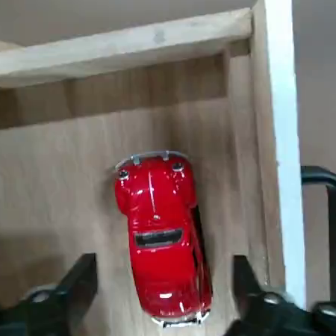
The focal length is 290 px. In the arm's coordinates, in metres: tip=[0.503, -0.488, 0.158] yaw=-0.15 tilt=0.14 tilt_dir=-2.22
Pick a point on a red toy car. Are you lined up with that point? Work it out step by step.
Red toy car: pixel (162, 244)
Where the gripper would land: (166, 264)
Error right in the image ≈ -0.001 m
Error up in the image ≈ 0.013 m
Image right, in the arm's axes = (cos(yaw), sin(yaw)) = (cos(-0.15), sin(-0.15)) = (0.989, -0.149)
Image up, in the arm's axes = (-sin(yaw), cos(yaw)) = (0.149, 0.989)
Move = error right * image right + error up * image up = -0.001 * (0.989, -0.149) + 0.013 * (0.149, 0.989) = (0.001, 0.013) m
Target = tip + move = (0.503, -0.488) + (0.001, 0.013) = (0.504, -0.475) m
Length of the move = sqrt(0.001^2 + 0.013^2) = 0.013 m
Lined up (within 0.02 m)? 0.013 < 0.02, so yes
